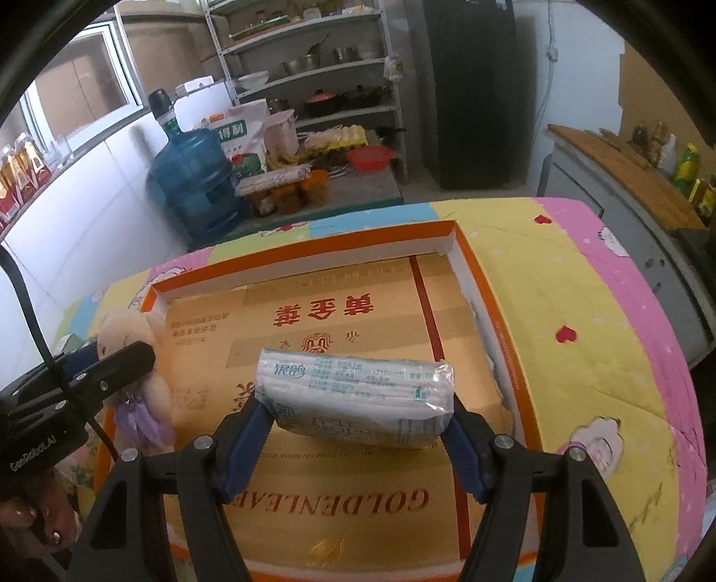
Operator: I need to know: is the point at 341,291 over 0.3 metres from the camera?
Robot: No
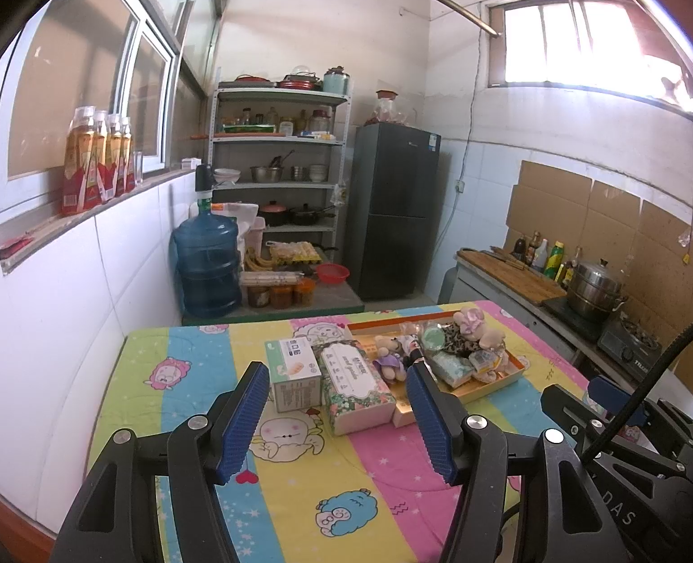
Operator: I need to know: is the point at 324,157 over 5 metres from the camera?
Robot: No
